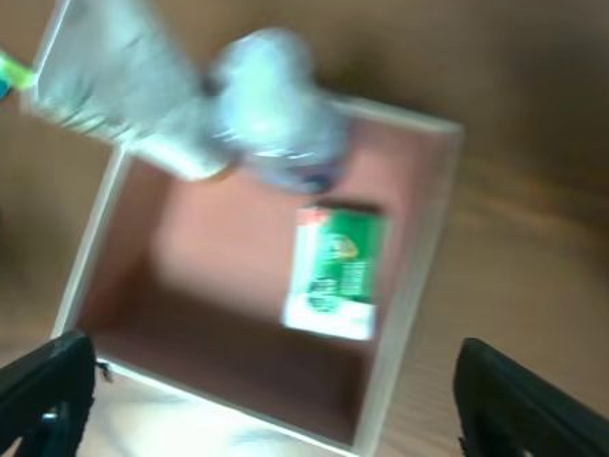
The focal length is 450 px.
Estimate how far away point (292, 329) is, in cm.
33.7
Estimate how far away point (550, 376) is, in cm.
31.0
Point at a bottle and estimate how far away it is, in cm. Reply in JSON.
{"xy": [281, 126], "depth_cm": 23.1}
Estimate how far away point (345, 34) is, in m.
0.371
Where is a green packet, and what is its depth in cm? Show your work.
Location: (330, 301)
Edge pixels: (326, 335), (345, 210)
Size in pixels = sqrt((345 - 326)**2 + (335 - 210)**2) = 126 px
Physical size ~ 9.0 cm
Distance = focal length * physical size / size in pixels = 450 * 9.0 / 126 = 32.1 cm
